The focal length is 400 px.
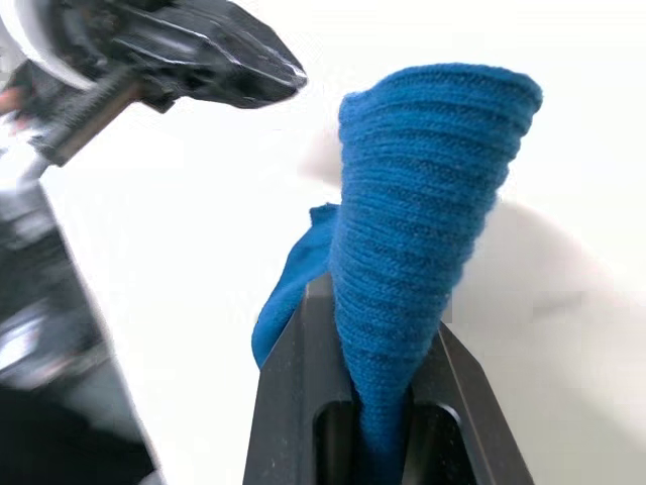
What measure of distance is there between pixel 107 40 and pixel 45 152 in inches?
1.82

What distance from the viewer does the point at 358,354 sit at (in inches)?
2.30

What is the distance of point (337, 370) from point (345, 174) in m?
0.03

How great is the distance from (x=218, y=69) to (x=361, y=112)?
75 millimetres

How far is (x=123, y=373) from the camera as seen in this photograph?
0.814 feet

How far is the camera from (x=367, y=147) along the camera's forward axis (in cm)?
6.0

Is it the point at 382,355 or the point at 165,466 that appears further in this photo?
the point at 165,466

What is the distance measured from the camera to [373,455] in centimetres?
6.0

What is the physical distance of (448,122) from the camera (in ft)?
0.18

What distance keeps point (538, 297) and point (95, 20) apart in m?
0.18

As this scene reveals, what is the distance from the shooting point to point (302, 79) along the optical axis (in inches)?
4.66

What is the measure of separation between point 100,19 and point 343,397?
148mm

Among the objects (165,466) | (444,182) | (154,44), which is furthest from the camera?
(165,466)

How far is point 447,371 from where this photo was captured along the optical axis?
6.4cm

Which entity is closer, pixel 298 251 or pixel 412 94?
pixel 412 94

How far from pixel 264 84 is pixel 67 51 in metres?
0.09

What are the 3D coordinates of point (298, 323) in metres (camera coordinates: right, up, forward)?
(-0.005, -0.015, 0.071)

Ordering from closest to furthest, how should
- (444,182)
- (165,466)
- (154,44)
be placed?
(444,182) → (154,44) → (165,466)

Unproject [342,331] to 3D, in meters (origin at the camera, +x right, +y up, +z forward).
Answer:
(0.003, -0.014, 0.062)

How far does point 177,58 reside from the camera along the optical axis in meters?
0.12

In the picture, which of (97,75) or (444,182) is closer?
(444,182)

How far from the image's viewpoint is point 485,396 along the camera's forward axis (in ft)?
0.20

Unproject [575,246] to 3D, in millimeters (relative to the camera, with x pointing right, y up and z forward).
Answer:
(88, -2, 136)
